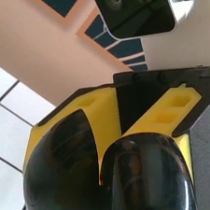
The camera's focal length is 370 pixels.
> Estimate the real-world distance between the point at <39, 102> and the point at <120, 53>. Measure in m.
0.168 m
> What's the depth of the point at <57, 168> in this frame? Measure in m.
0.121 m
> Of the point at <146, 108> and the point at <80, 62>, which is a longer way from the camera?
The point at <80, 62>
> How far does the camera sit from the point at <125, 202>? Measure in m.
0.075 m
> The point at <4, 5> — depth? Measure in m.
0.658 m
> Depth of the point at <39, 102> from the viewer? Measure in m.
0.614 m
